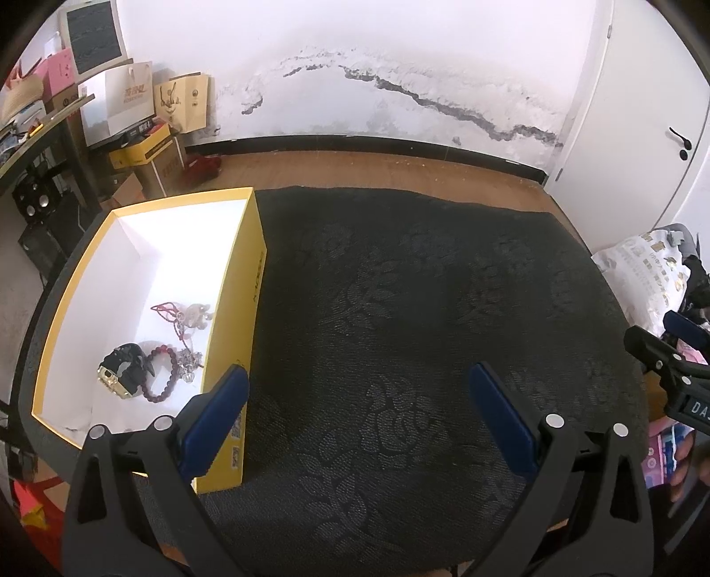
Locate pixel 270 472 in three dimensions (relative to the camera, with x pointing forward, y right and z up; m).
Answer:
(0.211, -0.083, -0.179)

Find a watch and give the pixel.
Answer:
[121,370]

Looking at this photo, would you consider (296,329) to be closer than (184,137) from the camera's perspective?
Yes

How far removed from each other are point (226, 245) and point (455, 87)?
1523 mm

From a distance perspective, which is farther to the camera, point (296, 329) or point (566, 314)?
point (566, 314)

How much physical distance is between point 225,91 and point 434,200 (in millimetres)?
1435

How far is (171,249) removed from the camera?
347 millimetres

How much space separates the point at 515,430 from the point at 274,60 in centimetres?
163.2

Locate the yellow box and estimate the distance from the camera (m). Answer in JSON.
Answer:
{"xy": [239, 284], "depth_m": 0.250}

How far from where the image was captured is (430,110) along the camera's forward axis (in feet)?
4.199

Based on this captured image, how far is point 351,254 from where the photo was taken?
0.383 m

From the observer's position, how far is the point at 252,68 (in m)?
1.024

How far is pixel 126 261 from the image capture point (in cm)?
31.0

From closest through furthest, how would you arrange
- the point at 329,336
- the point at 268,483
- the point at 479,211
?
the point at 268,483 < the point at 329,336 < the point at 479,211

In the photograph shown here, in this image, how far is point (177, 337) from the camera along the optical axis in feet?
0.923

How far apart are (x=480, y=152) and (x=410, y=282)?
157.7 cm

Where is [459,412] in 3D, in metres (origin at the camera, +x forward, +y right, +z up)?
(0.259, 0.113, -0.136)

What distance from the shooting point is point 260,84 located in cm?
111.7

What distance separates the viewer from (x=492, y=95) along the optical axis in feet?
3.769
